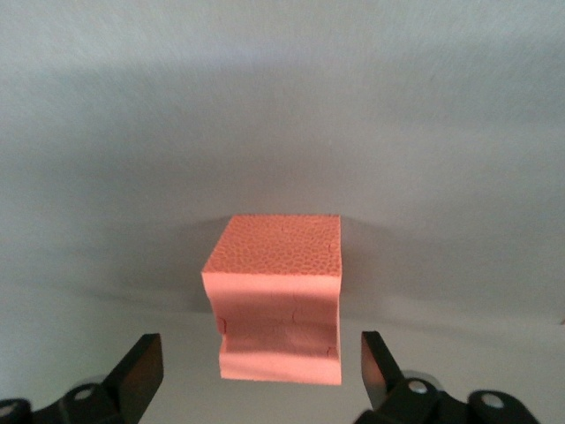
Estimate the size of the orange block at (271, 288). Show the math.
Physical size ≈ 8.3 cm
Edges: (271, 379), (272, 215)
Size in the image = √((272 − 271)² + (379 − 215)²) = 164 px
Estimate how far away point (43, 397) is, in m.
0.30
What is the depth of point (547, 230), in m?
0.18
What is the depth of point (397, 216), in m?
0.19
